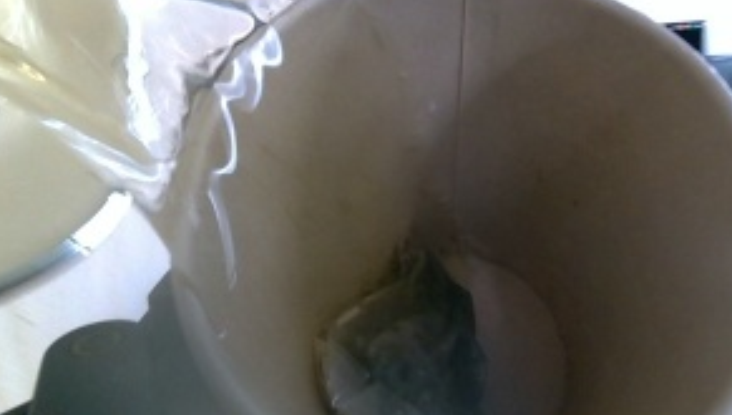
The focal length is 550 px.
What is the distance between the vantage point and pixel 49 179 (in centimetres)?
25.5

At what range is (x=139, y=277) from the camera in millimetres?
307

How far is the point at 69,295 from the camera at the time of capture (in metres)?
0.27

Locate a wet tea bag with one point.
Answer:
(416, 363)

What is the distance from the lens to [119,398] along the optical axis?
6.1 cm

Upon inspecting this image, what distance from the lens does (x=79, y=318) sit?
0.27 metres

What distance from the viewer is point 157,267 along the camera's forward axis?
0.32m

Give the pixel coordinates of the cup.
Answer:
(574, 207)

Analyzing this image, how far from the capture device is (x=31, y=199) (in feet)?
0.81

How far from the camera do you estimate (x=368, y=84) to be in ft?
0.38
